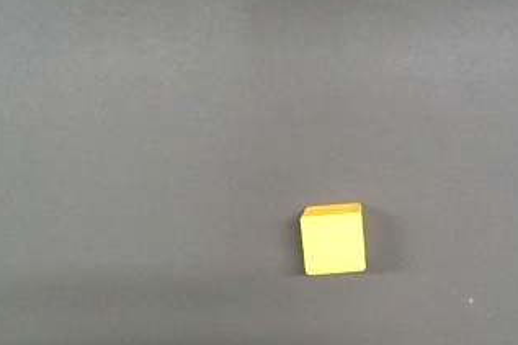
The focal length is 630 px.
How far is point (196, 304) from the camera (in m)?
0.591
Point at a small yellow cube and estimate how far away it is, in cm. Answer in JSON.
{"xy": [332, 228], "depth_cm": 52.5}
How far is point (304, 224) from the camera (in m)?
0.524
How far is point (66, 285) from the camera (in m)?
0.591
